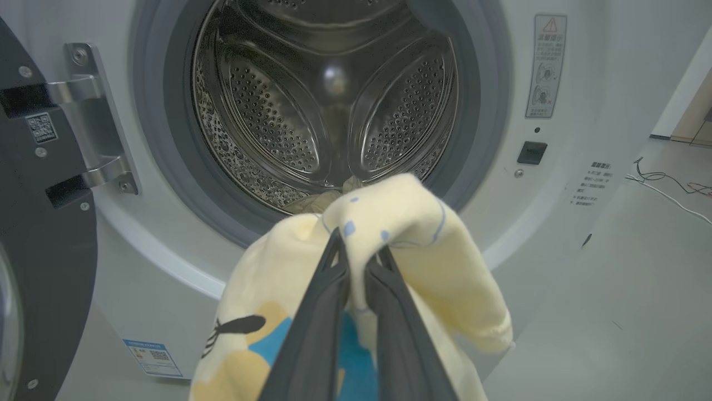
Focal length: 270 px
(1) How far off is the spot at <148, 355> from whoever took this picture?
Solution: It's roughly 41.3 centimeters from the lens.
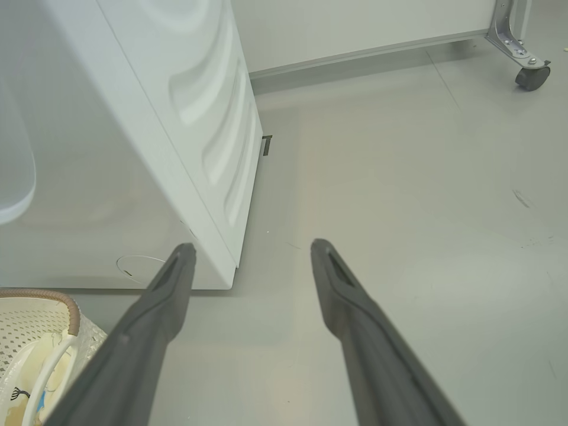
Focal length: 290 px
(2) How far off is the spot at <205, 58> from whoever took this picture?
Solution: It's roughly 38.8 centimeters from the lens.
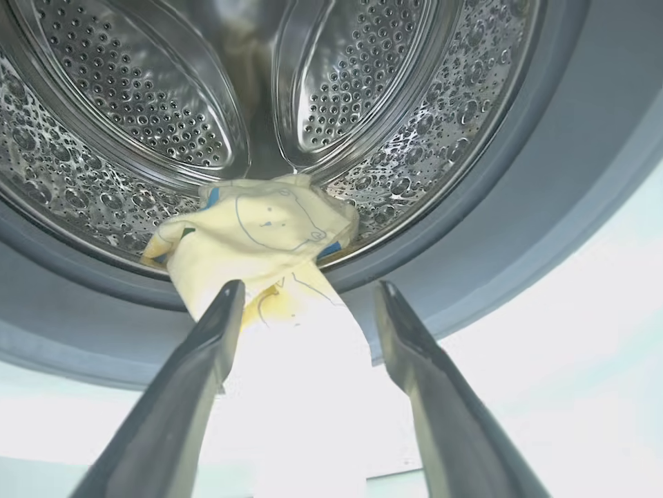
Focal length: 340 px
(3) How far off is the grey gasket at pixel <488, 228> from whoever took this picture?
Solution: It's roughly 19.9 centimeters from the lens.
